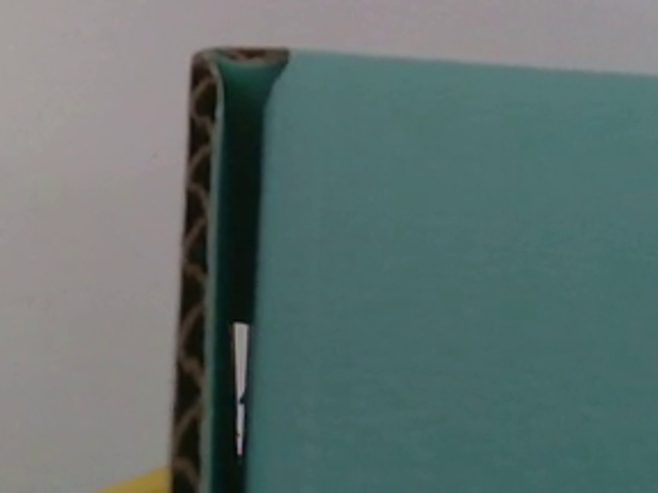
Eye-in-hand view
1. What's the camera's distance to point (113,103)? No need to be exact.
9 in.
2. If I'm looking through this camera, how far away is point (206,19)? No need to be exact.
9 in.
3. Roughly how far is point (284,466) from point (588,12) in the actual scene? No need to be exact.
11 in.
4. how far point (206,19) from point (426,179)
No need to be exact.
7 in.
